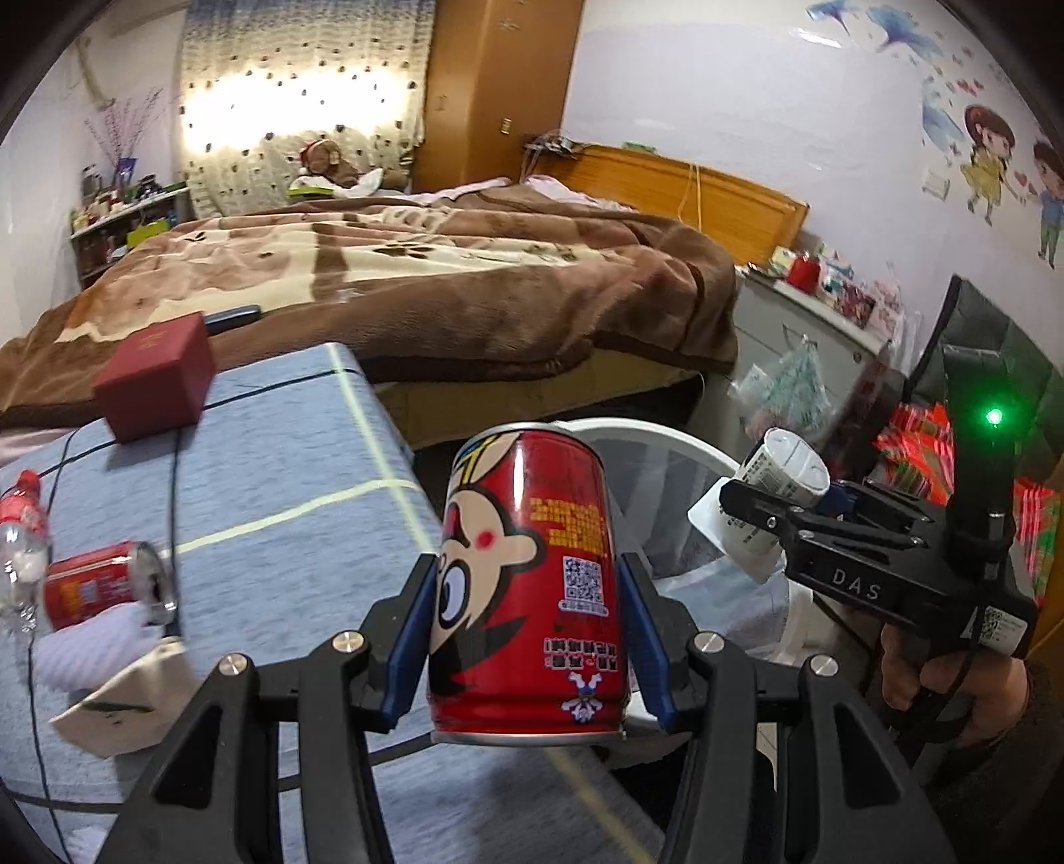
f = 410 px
Would the red cartoon can at pixel <526, 646> go between two walls 10 cm apart? Answer yes or no.
yes
In this picture, how far from the camera is the brown blanket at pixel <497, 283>?
approx. 64.7 cm
Along the viewing direction, how far away is the red cartoon can at pixel <526, 646>?
approx. 7.8 cm
